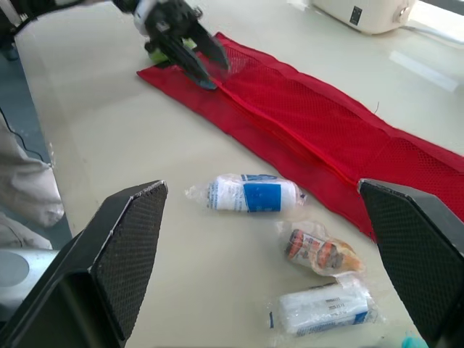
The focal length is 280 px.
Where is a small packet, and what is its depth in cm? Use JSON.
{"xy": [234, 192], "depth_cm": 28.9}
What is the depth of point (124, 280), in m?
0.066
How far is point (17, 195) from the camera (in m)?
0.861
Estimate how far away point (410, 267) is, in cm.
7.2
